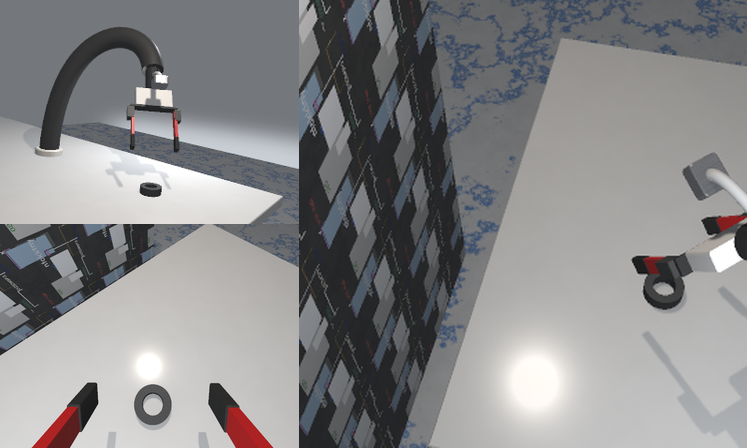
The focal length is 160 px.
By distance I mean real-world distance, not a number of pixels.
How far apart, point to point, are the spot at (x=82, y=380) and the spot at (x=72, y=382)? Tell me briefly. Approximately 1.6 cm.
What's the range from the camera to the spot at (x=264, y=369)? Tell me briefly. 26.9 cm, roughly.
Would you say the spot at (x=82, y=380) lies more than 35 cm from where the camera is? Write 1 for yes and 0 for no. 0
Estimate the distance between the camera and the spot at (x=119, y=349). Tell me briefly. About 29.4 cm from the camera.
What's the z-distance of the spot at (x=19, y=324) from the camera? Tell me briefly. Somewhere near 55.1 cm.
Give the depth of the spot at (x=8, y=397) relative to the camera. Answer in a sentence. It's 26.1 cm away.
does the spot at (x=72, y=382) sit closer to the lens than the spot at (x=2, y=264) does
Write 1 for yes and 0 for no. 1
